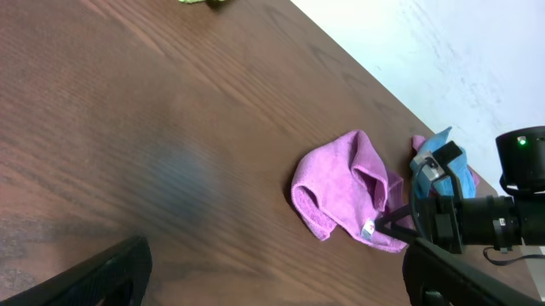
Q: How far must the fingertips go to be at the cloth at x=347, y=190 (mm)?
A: Around 295 millimeters.
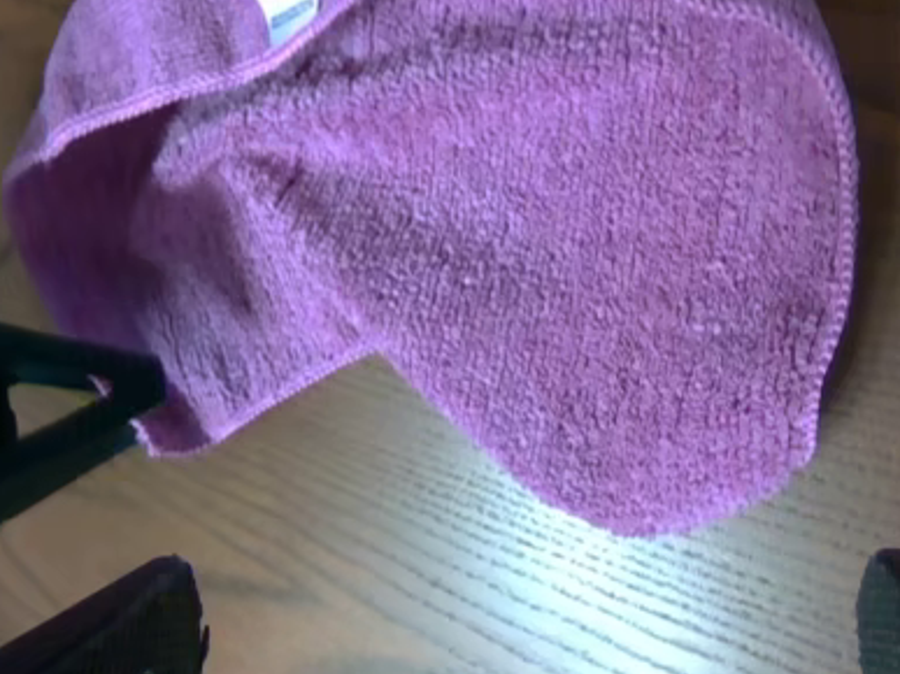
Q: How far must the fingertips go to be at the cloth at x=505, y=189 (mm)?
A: Around 135 millimeters.
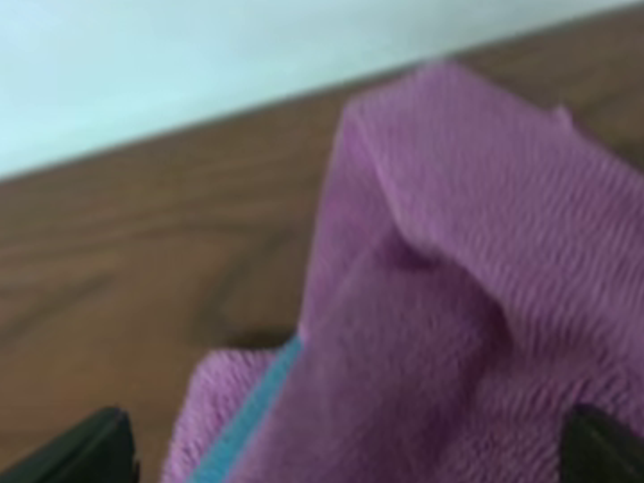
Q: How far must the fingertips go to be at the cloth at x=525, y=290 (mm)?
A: Around 54 millimeters.
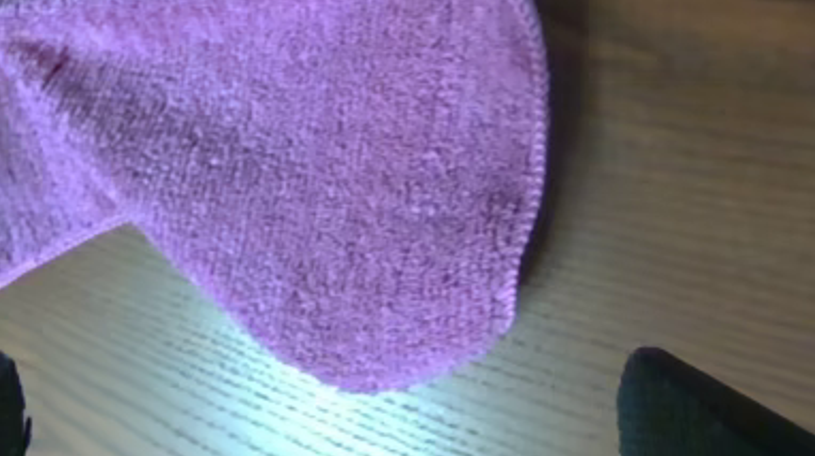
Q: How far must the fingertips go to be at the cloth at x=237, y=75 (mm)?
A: Around 135 millimeters.
